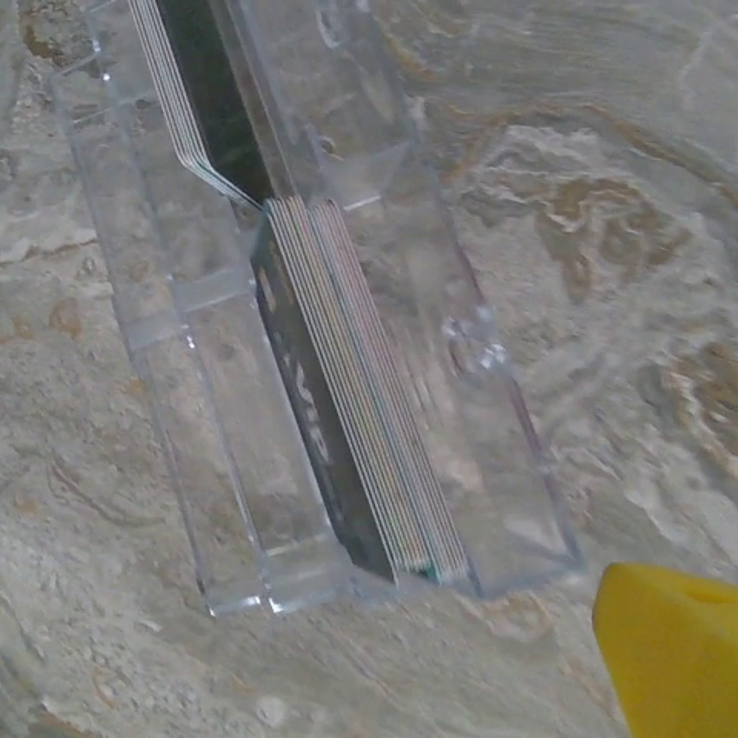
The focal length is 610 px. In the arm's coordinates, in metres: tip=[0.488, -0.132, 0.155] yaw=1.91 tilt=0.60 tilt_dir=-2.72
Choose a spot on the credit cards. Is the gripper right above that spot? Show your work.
Credit cards: at (366, 415)
Spot straight below the gripper: (312, 520)
Offset right in the picture ≈ 0.013 m
Offset up in the picture ≈ 0.030 m
Picture right, in the arm's axes = (cos(yaw), sin(yaw)) = (cos(1.91), sin(1.91)) = (-0.333, 0.943)
Picture up, in the arm's axes = (-sin(yaw), cos(yaw)) = (-0.943, -0.333)
Move = offset right · picture right + offset up · picture up = 0.013 · (-0.333, 0.943) + 0.030 · (-0.943, -0.333) = (-0.033, 0.002) m
New position = tip + move = (0.488, -0.132) + (-0.033, 0.002) = (0.455, -0.130) m
Length of the move = √((-0.033)² + 0.002²) = 0.033 m
Lined up (within 0.02 m)? 0.033 ≥ 0.02, so no
